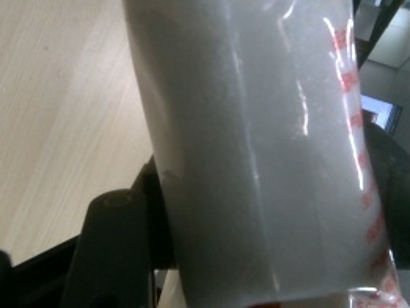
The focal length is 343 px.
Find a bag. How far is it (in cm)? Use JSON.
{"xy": [252, 112], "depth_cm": 6.8}
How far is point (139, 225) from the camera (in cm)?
6.5
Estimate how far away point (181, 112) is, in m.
0.069
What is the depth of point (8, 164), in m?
0.214
